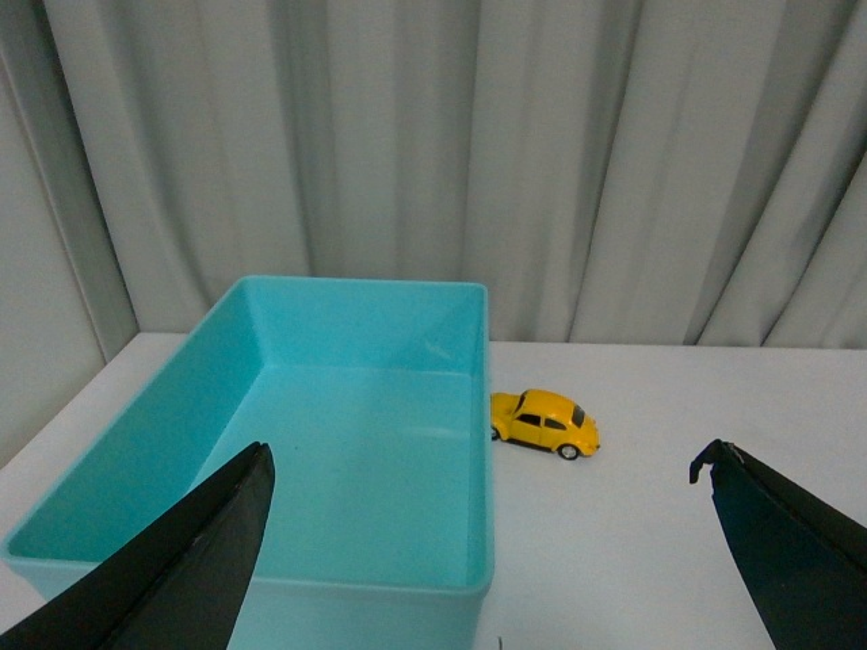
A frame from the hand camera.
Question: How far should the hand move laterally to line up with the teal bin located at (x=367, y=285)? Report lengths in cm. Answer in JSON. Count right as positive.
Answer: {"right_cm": -7.0}

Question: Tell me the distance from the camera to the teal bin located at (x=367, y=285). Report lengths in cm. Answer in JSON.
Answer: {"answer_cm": 51.4}

